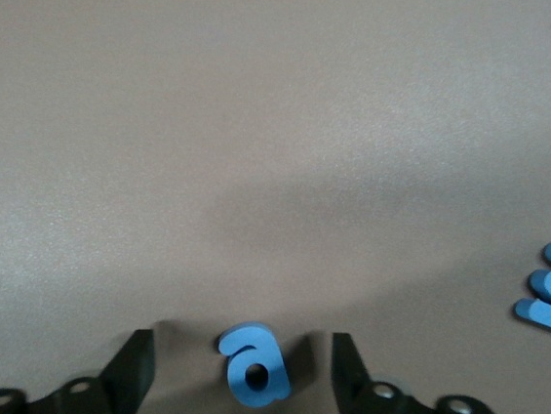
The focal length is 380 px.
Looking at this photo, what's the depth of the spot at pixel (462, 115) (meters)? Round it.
~0.17 m
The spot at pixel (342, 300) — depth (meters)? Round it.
~0.16 m
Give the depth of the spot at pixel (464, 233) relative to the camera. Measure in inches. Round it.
~7 in
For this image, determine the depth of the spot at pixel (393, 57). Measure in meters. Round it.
~0.17 m
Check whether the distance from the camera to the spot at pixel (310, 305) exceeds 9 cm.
yes
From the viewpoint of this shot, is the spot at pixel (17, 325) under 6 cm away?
no
